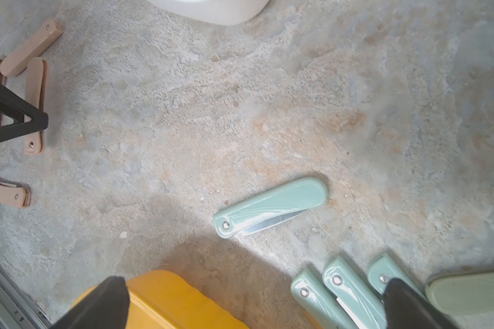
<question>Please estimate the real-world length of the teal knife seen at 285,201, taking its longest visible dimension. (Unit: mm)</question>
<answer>Maybe 100 mm.</answer>
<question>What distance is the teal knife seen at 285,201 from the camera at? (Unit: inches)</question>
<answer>Around 8.3 in.</answer>
